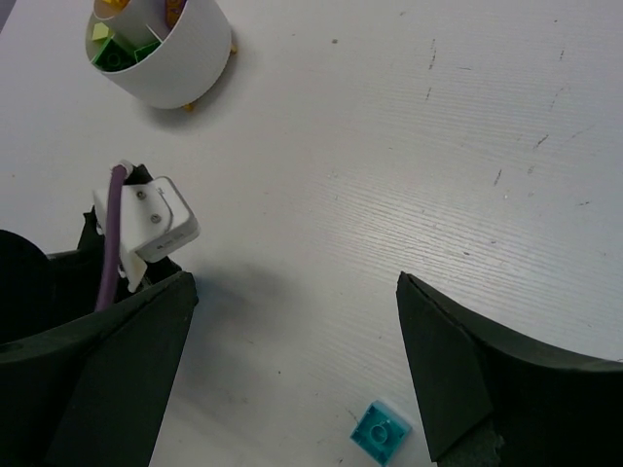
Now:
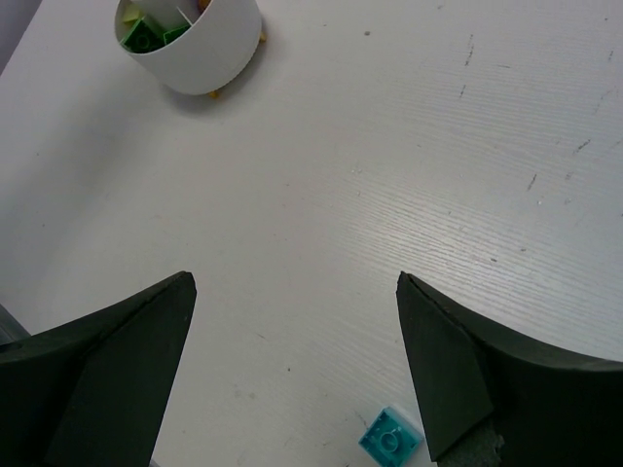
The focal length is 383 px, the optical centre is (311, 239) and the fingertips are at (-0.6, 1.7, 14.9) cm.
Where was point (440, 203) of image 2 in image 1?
[414, 202]
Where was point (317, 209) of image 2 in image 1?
[297, 215]
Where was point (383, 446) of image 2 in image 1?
[373, 438]
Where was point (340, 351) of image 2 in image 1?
[327, 351]
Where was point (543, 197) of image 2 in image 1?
[509, 191]
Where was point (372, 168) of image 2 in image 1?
[347, 172]
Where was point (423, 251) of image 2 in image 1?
[401, 249]
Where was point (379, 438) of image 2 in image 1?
[369, 431]
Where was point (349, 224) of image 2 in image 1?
[329, 227]
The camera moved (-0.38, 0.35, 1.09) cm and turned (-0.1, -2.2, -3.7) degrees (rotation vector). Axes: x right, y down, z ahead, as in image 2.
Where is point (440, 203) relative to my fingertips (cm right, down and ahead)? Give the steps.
Match in image 1: (414, 202)
Lens distortion: small
With the camera's turn undone = (414, 202) rotated by (0.1, 2.2, 3.7) degrees = (432, 208)
Disparity in x = 432 − 440 = -8 px, too small to triangulate
Depth by eye ≈ 31.9 cm
Right of the camera = (x − centre x) × depth ÷ focal length = (440 − 311) × 31.9 ÷ 383 = 10.7 cm
Down from the camera = (y − centre y) × depth ÷ focal length = (203 − 239) × 31.9 ÷ 383 = -3.0 cm
From the fingertips = (right, down, depth) − fingertips = (10.7, -3.0, 31.9) − (-0.6, 1.7, 14.9) = (11.3, -4.7, 17.0) cm
Between the fingers? no
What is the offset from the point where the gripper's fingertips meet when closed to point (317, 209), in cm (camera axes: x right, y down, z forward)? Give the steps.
Match in image 1: (297, 215)
Lens distortion: small
With the camera's turn undone = (297, 215) rotated by (0.1, 2.2, 3.7) degrees = (313, 214)
Disparity in y = 214 − 209 = 5 px, too small to triangulate
Depth by eye ≈ 36.4 cm
Right of the camera = (x − centre x) × depth ÷ focal length = (317 − 311) × 36.4 ÷ 383 = 0.6 cm
Down from the camera = (y − centre y) × depth ÷ focal length = (209 − 239) × 36.4 ÷ 383 = -2.9 cm
From the fingertips = (right, down, depth) − fingertips = (0.6, -2.9, 36.4) − (-0.6, 1.7, 14.9) = (1.2, -4.6, 21.5) cm
Between the fingers? no
